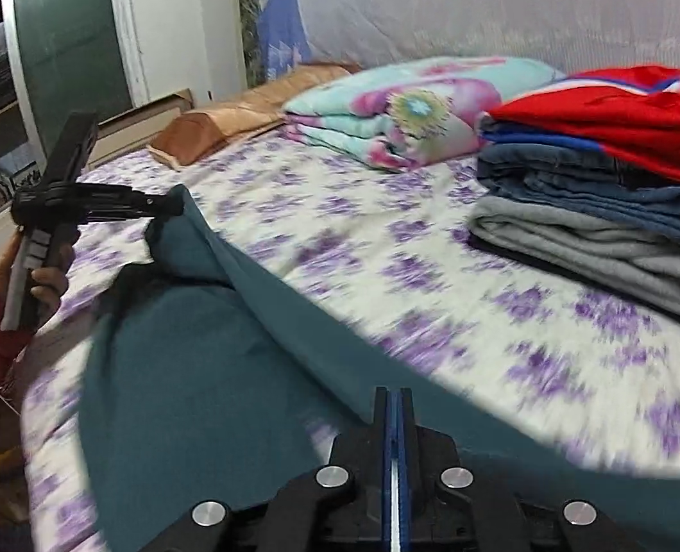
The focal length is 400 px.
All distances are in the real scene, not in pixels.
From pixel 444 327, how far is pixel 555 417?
0.11m

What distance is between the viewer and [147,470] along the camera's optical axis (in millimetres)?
220

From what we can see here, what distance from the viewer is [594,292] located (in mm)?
289

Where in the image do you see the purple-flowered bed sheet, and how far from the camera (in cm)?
(679, 377), 19.7 cm

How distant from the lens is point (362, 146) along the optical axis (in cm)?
57.6

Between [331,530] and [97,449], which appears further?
[97,449]

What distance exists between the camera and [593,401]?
0.20 meters

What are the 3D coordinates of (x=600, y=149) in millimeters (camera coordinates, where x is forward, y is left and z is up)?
(249, -198, 104)

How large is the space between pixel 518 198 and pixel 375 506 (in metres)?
0.33

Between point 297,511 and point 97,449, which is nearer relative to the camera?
point 297,511

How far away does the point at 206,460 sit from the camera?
0.22 metres

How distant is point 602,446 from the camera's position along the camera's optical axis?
0.18 m

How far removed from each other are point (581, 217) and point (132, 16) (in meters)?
1.90

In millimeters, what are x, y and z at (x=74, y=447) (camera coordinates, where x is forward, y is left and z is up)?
(255, 230, -136)

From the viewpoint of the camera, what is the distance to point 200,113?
2.774 feet

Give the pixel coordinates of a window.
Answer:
[25,75]

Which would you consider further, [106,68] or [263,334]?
[106,68]

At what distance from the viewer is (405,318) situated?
31.3 cm

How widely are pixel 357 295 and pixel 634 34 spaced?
66.2cm
